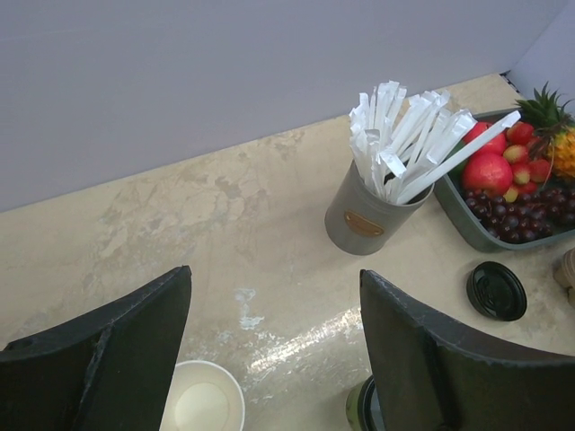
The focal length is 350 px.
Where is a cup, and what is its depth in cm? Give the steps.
Position in the image: (360, 220)
Edges: (337, 192), (400, 224)
Span in pixels = √((400 − 337)² + (224 − 192)²) = 71 px
True span ≈ 9.5 cm
Distance from the camera = focal length × true span ÷ span in pixels = 350 × 9.5 ÷ 71 = 46.8 cm
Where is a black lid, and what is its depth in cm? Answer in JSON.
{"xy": [496, 294], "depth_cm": 53.6}
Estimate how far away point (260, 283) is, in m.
0.499
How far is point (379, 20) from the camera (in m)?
0.516
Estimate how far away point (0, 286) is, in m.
0.443
